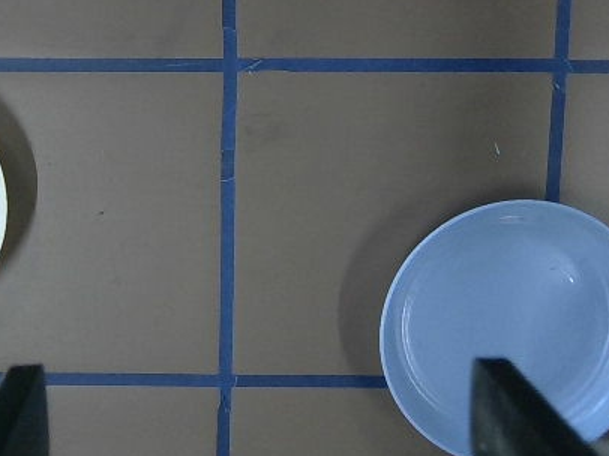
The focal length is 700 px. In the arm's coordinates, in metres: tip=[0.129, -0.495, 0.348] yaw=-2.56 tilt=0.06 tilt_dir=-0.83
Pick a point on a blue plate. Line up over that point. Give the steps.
Blue plate: at (527, 282)
Going straight down, the gripper lands at: (225, 181)
Offset right in the image ≈ 0.221 m
Offset up in the image ≈ -0.078 m
Image right, in the arm's axes = (cos(yaw), sin(yaw)) = (cos(-2.56), sin(-2.56)) = (-0.836, -0.549)
Image up, in the arm's axes = (-sin(yaw), cos(yaw)) = (0.549, -0.836)
Move = offset right × image right + offset up × image up = 0.221 × (-0.836, -0.549) + (-0.078) × (0.549, -0.836) = (-0.228, -0.056) m
Goal = tip + move = (0.129, -0.495) + (-0.228, -0.056) = (-0.099, -0.551) m
Length of the move = √((-0.228)² + (-0.056)²) = 0.235 m
Lined up before moving (within 0.02 m)? 0.235 ≥ 0.02, so no
